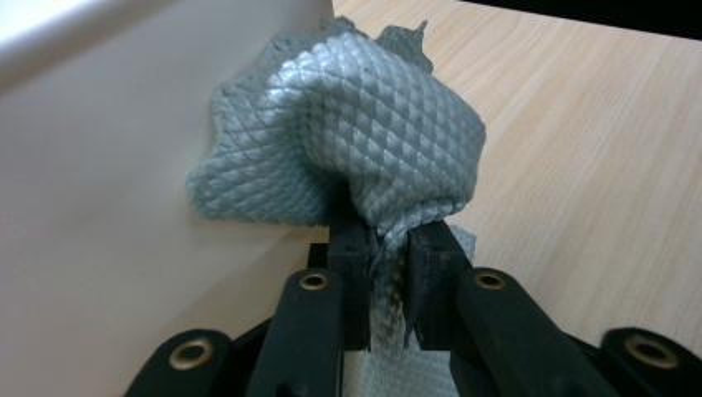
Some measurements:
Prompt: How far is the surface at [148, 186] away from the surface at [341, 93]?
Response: Straight line: 4.8 centimetres.

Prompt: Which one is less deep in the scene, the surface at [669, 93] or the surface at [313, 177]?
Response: It's the surface at [313, 177].

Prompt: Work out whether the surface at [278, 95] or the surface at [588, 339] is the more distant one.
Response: The surface at [588, 339] is the more distant one.

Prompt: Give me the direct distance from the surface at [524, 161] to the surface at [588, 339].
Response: Looks like 10.1 centimetres.

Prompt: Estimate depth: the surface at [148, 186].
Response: About 8.0 centimetres from the camera.

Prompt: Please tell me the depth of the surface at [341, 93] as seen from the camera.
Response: The depth is 8.0 centimetres.

